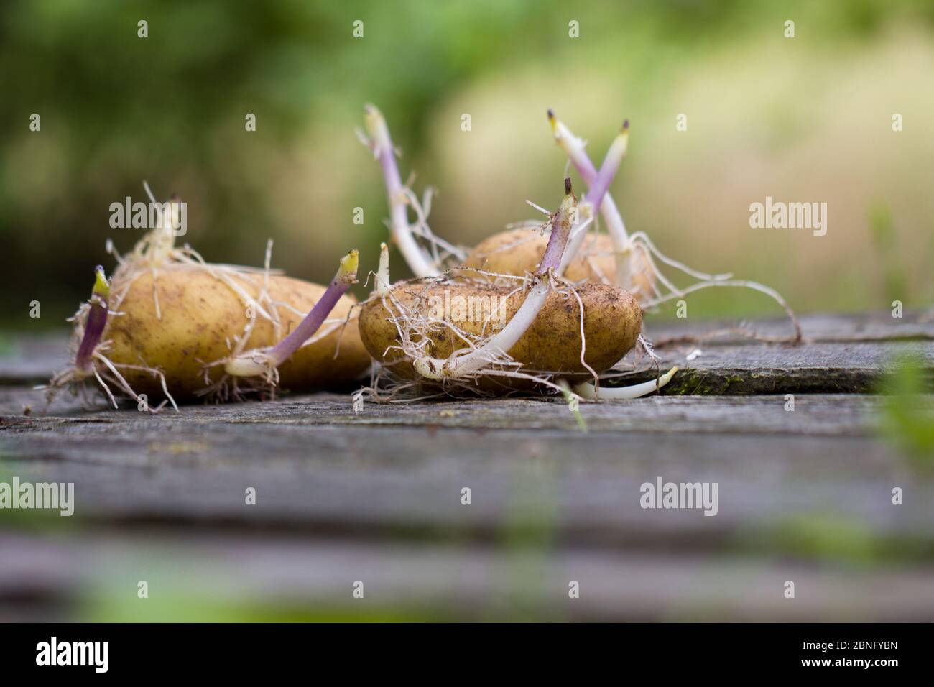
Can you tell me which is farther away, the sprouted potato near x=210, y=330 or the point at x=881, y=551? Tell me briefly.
the sprouted potato near x=210, y=330
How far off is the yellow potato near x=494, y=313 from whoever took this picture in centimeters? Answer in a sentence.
It's 35.1 centimeters away.
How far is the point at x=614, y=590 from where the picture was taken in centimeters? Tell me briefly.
About 23.6 centimeters.
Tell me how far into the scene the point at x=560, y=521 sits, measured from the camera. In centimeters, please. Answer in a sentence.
It's roughly 24.7 centimeters from the lens.
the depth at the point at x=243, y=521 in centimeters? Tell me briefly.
Looks like 25.7 centimeters.
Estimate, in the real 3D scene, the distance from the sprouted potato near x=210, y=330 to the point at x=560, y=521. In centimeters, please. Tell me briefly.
~16.9 centimeters
